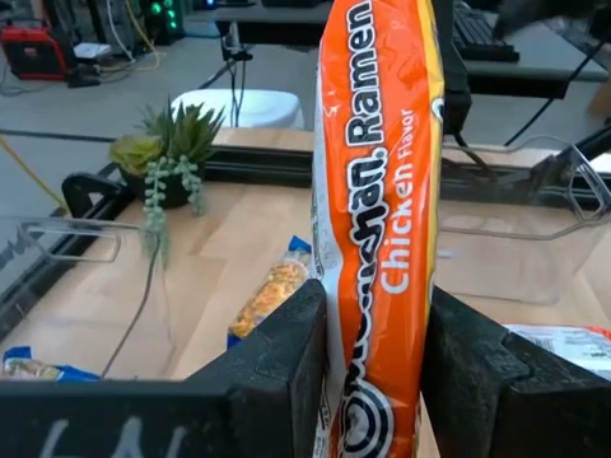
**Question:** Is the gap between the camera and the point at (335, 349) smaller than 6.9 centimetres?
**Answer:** no

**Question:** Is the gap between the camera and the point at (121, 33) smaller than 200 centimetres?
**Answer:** no

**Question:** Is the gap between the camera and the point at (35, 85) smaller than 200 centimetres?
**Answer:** no

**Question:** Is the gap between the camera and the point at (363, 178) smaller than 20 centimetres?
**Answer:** yes

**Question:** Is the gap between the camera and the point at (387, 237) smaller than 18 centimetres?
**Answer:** yes

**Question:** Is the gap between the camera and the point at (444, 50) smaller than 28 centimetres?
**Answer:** no

